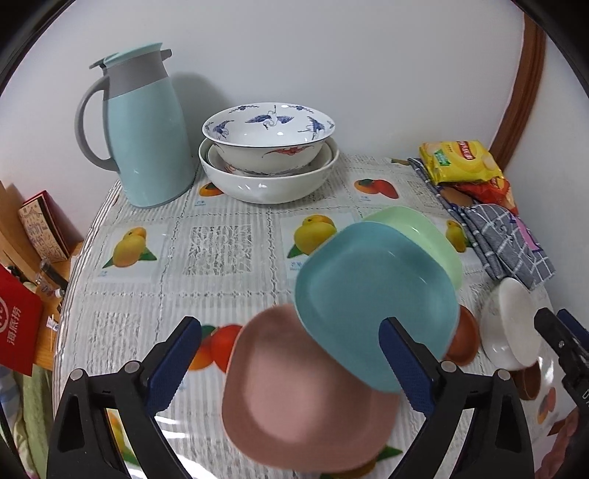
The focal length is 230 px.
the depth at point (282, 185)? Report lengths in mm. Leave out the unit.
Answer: 243
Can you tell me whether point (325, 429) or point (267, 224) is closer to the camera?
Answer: point (325, 429)
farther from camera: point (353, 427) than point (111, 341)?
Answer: nope
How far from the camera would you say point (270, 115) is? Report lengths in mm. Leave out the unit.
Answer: 325
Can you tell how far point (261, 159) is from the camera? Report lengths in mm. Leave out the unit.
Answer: 237
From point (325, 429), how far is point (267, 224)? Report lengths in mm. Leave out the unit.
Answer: 236
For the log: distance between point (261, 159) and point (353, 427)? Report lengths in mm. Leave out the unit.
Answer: 285
